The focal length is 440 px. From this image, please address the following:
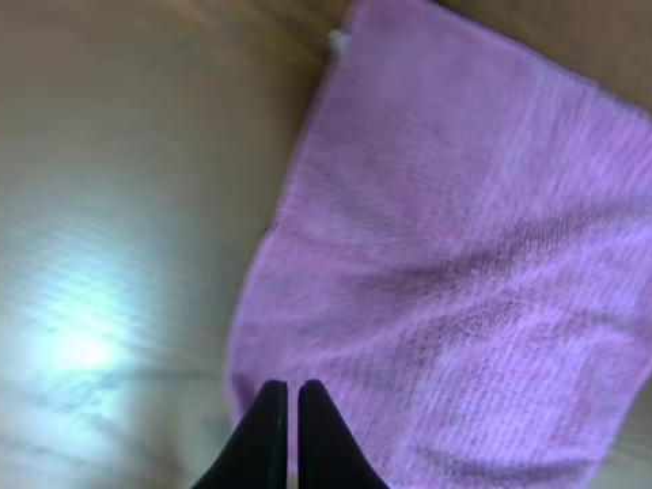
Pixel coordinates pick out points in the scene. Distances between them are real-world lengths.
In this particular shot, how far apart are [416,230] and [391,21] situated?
11.6 centimetres

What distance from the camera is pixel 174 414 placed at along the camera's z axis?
0.257 metres

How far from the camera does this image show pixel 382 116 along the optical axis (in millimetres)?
248

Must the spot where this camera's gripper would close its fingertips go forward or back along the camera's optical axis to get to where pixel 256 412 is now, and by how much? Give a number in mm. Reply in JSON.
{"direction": "back", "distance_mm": 21}

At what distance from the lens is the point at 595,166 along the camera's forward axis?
11.40 inches

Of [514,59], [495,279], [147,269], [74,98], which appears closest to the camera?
[74,98]

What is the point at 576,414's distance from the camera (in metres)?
0.328

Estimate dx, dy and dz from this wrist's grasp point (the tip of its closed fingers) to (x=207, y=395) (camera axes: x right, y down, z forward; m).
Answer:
(-0.063, 0.057, 0.165)

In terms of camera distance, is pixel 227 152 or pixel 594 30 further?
pixel 594 30

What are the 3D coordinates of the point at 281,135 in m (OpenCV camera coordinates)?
(-0.024, -0.059, 0.236)

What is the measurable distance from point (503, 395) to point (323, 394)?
26.3 centimetres

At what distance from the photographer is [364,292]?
10.60 inches

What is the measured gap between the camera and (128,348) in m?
0.241

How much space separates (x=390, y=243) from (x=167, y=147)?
0.137 metres

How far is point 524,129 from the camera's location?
271 mm

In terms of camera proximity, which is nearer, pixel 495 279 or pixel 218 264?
pixel 218 264

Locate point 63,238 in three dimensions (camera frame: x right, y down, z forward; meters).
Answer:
(-0.138, -0.003, 0.220)

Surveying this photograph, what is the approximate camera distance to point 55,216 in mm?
217

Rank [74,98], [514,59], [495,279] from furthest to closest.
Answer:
[495,279]
[514,59]
[74,98]

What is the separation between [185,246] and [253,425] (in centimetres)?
18.1

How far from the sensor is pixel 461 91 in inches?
10.09

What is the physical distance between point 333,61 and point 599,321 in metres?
0.244

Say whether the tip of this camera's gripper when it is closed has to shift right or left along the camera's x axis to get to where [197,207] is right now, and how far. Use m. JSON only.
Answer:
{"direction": "left", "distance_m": 0.061}

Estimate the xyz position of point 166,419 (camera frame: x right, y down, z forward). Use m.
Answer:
(-0.096, 0.105, 0.256)

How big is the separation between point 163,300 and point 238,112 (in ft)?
0.365

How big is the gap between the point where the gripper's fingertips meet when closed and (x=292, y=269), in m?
0.162

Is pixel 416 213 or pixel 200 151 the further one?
pixel 416 213
